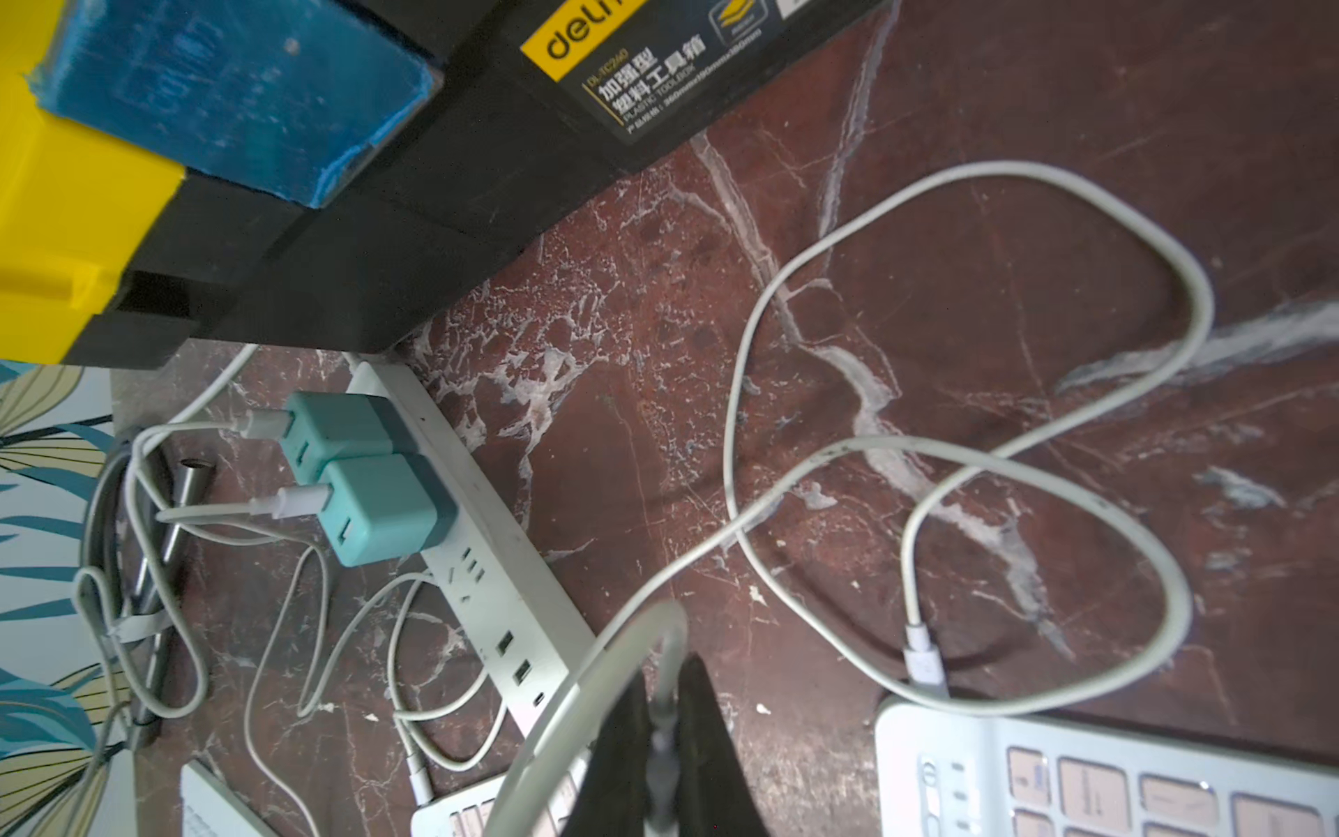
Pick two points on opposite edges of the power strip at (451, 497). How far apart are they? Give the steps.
Real size ~ 19.2 cm
Edge pixels: (376, 364), (558, 686)
Apparent size = sqrt((558 - 376)**2 + (686 - 364)**2) = 370 px
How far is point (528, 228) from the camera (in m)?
0.22
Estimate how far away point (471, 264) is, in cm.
23.2
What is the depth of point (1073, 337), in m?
0.14
